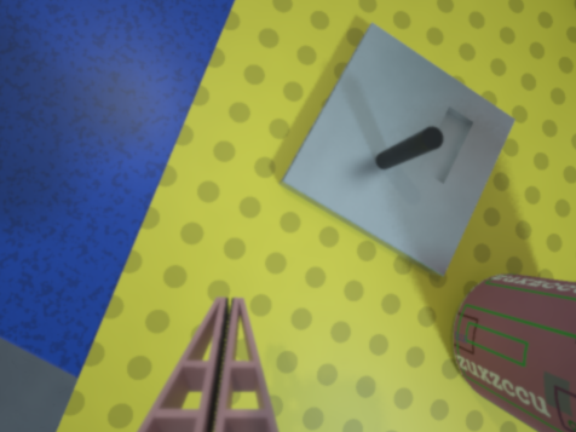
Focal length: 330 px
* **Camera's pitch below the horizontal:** 79 degrees
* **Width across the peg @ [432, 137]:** 1 cm
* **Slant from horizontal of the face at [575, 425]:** 90 degrees
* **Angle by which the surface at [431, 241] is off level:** 0 degrees
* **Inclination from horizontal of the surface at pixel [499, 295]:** 90 degrees
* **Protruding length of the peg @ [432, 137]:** 4 cm
